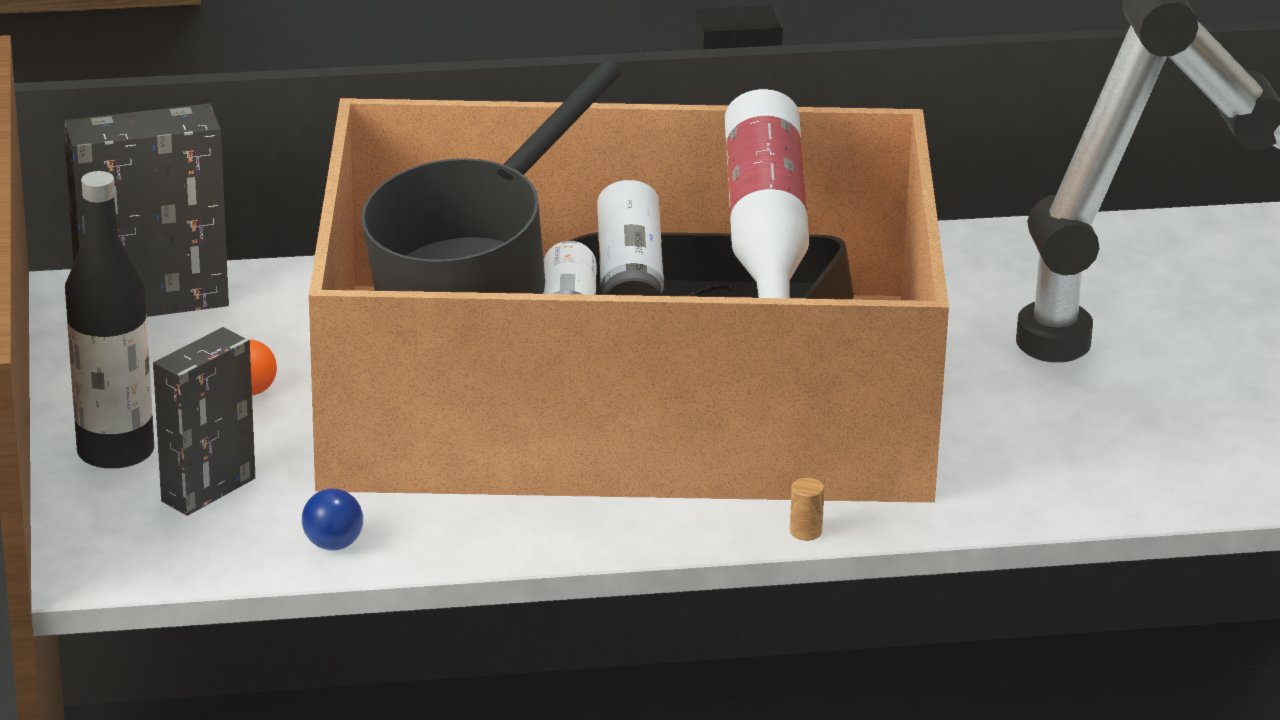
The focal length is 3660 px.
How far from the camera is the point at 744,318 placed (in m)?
3.436

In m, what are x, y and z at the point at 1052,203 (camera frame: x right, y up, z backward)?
(0.419, 0.159, -3.717)

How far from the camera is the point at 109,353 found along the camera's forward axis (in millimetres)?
3499

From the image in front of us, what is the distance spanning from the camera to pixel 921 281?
3612 millimetres

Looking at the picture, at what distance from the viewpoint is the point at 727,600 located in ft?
14.522

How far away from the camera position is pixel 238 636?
4.349 meters

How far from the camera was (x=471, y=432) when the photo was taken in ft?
11.493

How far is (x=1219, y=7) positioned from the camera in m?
6.049

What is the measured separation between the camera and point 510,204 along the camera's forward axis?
11.698 ft

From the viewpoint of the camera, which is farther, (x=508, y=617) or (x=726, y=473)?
(x=508, y=617)

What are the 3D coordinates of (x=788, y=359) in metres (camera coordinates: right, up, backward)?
(0.140, 0.000, -3.459)

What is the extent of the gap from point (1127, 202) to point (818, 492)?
904 mm

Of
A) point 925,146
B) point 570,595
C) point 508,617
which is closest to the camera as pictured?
point 570,595

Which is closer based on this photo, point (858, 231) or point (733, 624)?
point (858, 231)

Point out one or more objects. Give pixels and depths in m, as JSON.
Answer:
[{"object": "pot", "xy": [469, 215], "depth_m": 3.595}, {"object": "ball", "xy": [332, 519], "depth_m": 3.417}]

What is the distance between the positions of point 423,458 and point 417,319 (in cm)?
15.6

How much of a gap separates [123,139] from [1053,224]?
94.4 centimetres

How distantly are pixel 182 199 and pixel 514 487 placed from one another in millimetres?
501
